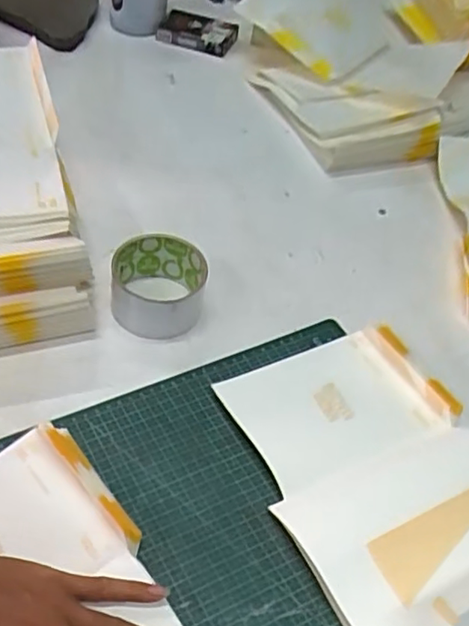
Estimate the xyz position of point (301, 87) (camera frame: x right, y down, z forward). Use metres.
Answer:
(0.076, -0.270, 0.841)

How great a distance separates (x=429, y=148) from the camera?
77.2 centimetres

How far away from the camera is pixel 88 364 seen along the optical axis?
19.62 inches

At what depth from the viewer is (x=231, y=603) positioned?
373 millimetres

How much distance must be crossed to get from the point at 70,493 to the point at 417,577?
0.240 m

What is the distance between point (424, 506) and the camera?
1.417ft

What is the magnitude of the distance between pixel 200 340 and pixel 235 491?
0.143 metres

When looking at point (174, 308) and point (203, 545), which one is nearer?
point (203, 545)

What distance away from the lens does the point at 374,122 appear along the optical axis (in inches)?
31.49

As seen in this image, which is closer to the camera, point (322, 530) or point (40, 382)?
point (322, 530)

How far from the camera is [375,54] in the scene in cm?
89.4

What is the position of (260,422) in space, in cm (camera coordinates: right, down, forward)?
(2.1, 8.8, 47.2)

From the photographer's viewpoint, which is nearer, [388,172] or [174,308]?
[174,308]

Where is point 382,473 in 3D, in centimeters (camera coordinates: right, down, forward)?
(11.0, 12.3, 45.4)

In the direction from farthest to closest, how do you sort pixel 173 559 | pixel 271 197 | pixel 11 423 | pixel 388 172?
pixel 388 172 → pixel 271 197 → pixel 11 423 → pixel 173 559

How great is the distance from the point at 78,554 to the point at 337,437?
0.220m

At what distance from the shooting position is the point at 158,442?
0.449 meters

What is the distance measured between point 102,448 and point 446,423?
273 millimetres

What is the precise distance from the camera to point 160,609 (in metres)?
0.349

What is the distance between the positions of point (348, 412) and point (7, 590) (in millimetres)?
297

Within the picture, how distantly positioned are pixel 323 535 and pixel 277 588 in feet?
0.163

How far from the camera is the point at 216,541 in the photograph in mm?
403

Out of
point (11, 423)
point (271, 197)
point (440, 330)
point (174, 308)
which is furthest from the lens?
point (271, 197)
